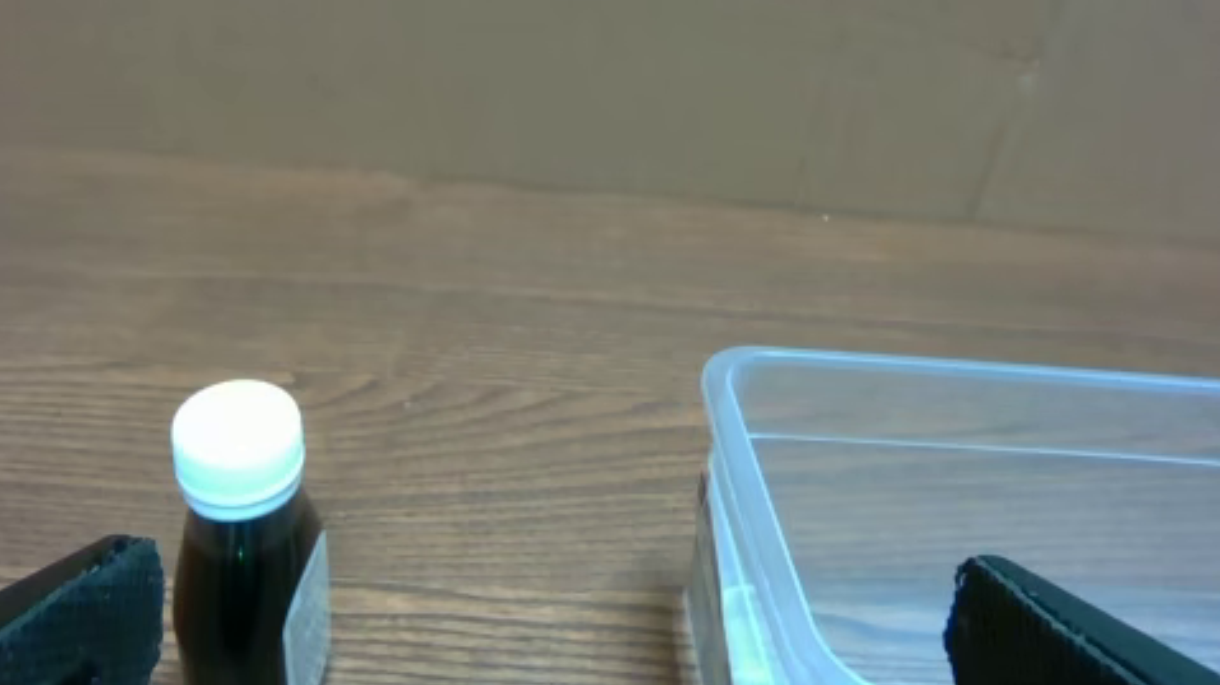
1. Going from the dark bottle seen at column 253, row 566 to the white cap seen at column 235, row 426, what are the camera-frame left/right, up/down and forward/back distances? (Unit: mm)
left by 5 millimetres; up by 34 millimetres; forward by 1 millimetre
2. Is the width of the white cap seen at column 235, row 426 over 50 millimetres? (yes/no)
no
